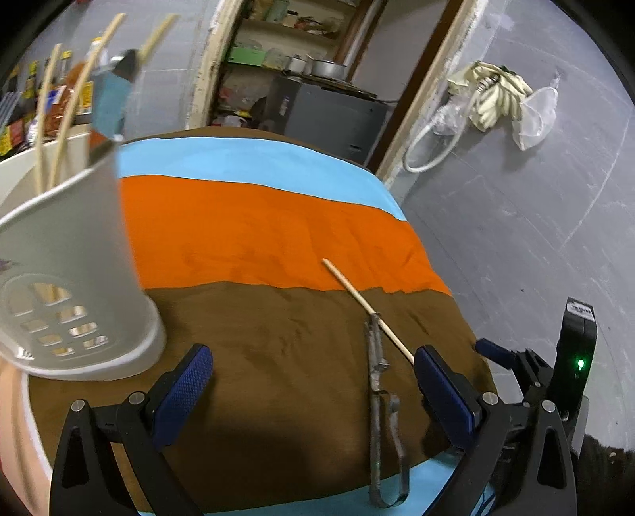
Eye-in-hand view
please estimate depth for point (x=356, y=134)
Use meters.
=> 1.078 m.
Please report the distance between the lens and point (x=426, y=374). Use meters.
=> 0.093 m.
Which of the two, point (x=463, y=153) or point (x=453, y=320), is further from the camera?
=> Point (x=463, y=153).
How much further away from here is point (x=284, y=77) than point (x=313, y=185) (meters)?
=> 0.671 m.
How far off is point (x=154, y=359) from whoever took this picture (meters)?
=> 0.127 m.
